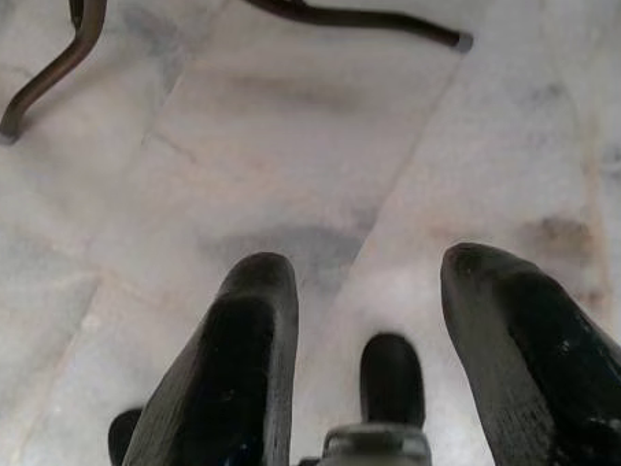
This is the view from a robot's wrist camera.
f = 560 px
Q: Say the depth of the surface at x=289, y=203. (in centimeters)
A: 69.0 cm
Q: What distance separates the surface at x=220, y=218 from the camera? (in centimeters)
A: 69.8 cm
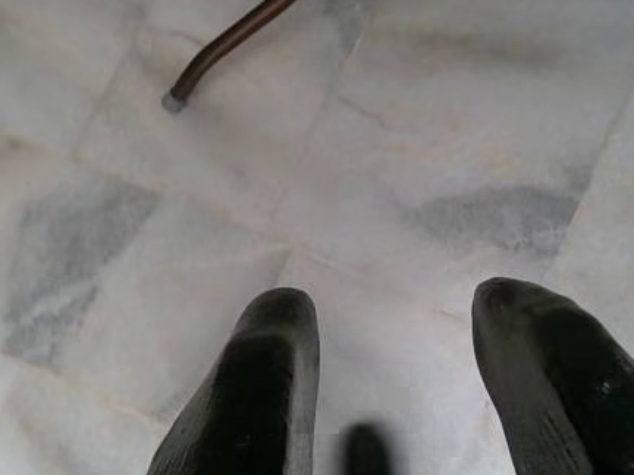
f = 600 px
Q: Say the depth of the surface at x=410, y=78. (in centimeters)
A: 72.6 cm
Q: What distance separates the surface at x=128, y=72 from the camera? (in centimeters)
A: 81.7 cm
